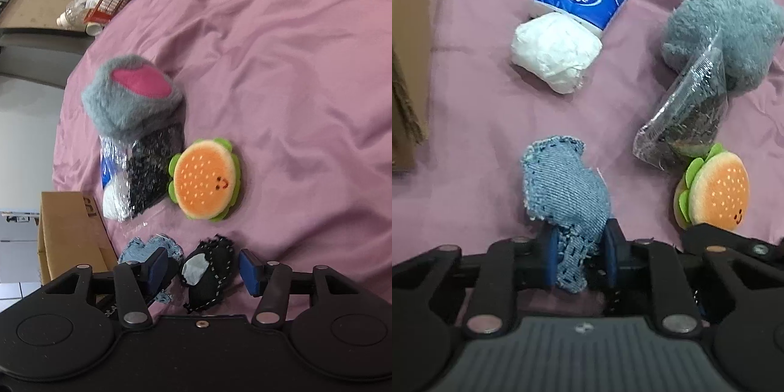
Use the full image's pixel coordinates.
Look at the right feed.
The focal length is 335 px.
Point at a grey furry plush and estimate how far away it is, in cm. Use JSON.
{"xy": [724, 31], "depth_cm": 16.6}
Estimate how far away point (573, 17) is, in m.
0.190
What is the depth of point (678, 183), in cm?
19.3
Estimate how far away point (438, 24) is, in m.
0.183
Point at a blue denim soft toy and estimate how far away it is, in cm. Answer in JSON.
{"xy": [564, 190], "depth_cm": 12.7}
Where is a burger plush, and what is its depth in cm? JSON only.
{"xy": [718, 190], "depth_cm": 17.3}
